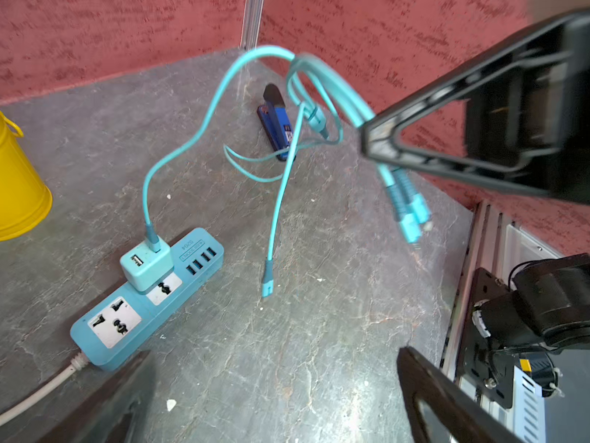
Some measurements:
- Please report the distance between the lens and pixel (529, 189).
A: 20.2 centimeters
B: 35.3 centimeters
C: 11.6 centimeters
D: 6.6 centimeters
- C: 11.6 centimeters
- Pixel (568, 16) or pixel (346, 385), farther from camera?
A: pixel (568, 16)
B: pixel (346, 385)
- B: pixel (346, 385)
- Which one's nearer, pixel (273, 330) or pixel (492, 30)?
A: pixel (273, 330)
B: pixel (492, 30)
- A: pixel (273, 330)
